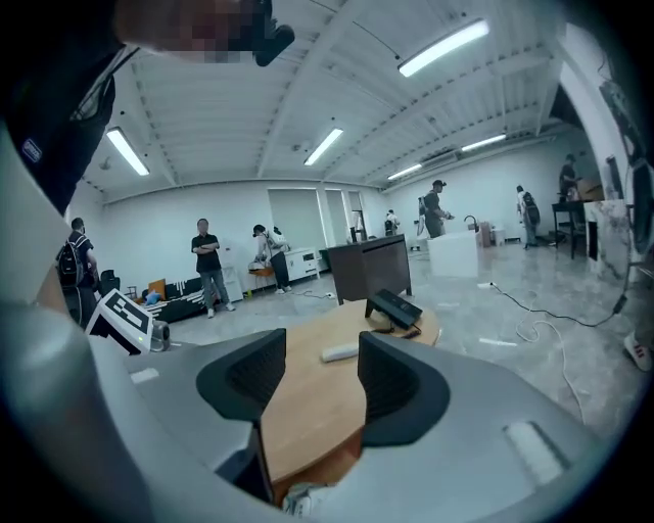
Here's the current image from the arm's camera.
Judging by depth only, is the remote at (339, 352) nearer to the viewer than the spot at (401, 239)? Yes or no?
Yes.

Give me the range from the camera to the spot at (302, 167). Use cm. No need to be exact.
367 cm.

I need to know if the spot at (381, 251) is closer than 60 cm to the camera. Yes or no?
No.

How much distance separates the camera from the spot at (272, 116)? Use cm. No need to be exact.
182 cm.

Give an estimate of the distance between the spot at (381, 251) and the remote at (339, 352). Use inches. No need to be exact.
45 in.

